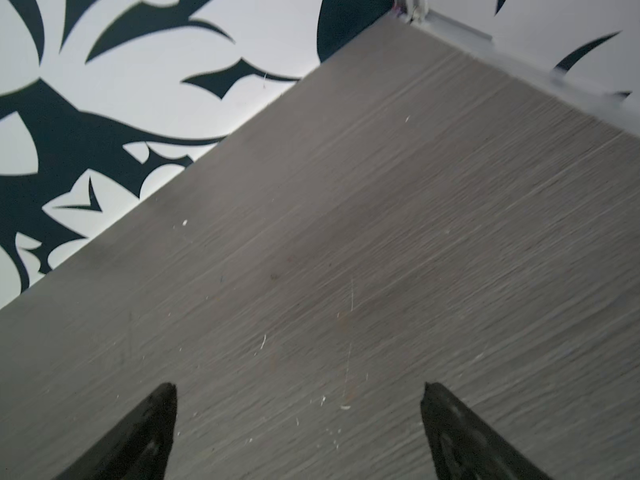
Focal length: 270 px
### Tell me if point <313, 266> is nearer to the camera than 61cm. Return a boolean.
True

### Tell me if point <163, 127> is nearer to the camera than 32cm. Return a boolean.
False

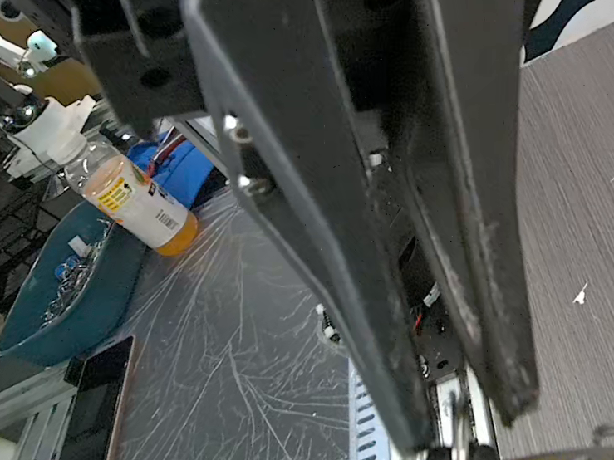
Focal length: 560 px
### Tell me if point <230, 16> is nearer to the camera than 4cm. Return a boolean.
False

### Tell me if point <177, 392> is nearer to the camera than 50cm. Return a boolean.
False

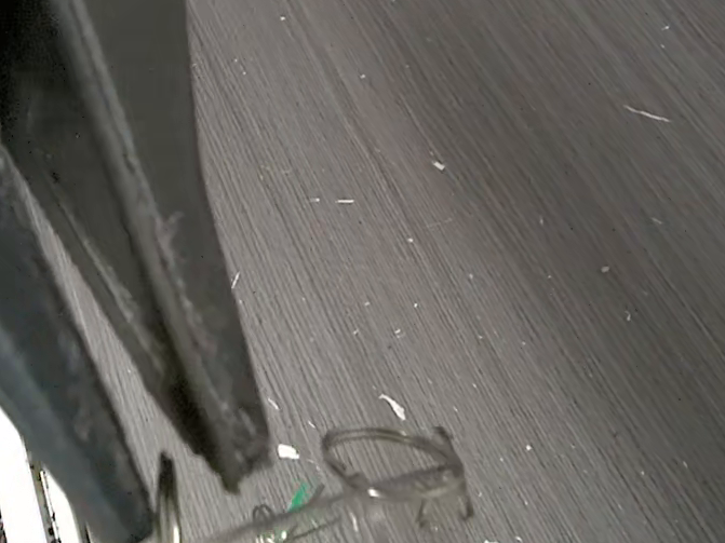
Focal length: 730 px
### Tell me if point <290, 345> is nearer to the camera than 20cm. Return a boolean.
False

### Tell me if point <520, 224> is nearer to the camera than 95cm. Return a boolean.
True

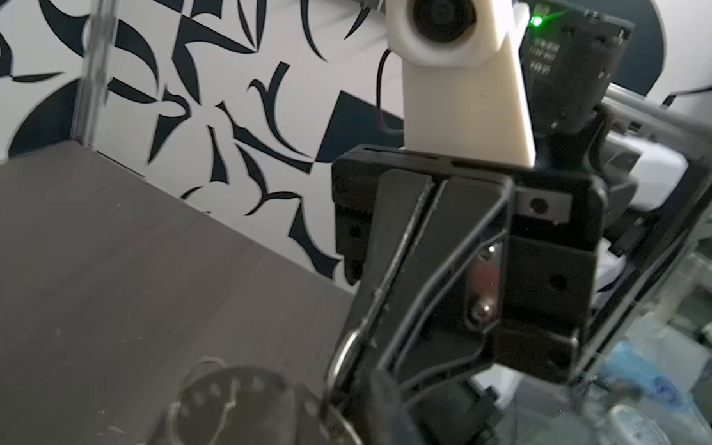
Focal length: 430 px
### Tell me if point <694, 416> is nearer to the camera than 200cm. Return a boolean.
True

### Tell me if point <645, 74> is nearer to the camera than 50cm. Return a boolean.
False

